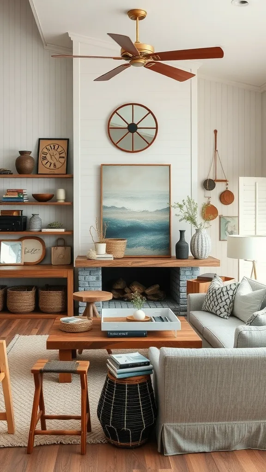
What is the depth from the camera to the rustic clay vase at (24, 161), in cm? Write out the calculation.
Opposite edges: (24, 150), (24, 174)
Actual size across the view ≈ 31.8 cm
Apparent size = 174 - 150 = 24 px
Focal length ≈ 460 px
Depth = focal length · actual size / apparent size = 460 · 31.8 / 24 = 609.5 cm
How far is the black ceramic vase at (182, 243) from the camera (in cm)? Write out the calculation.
Opposite edges: (182, 230), (181, 259)
Actual size across the view ≈ 36.8 cm
Apparent size = √((182 - 181)² + (259 - 230)²) = 29 px
Depth = focal length · actual size / apparent size = 460 · 36.8 / 29 = 583.7 cm
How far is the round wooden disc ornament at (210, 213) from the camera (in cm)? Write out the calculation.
Opposite edges: (209, 203), (209, 221)
Actual size across the view ≈ 25.8 cm
Apparent size = 221 - 203 = 18 px
Depth = focal length · actual size / apparent size = 460 · 25.8 / 18 = 659.3 cm
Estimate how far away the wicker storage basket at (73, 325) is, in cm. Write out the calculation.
Opposite edges: (59, 325), (92, 324)
Actual size across the view ≈ 26.4 cm
Apparent size = √((92 - 59)² + (325 - 324)²) = 33 px
Depth = focal length · actual size / apparent size = 460 · 26.4 / 33 = 368.0 cm
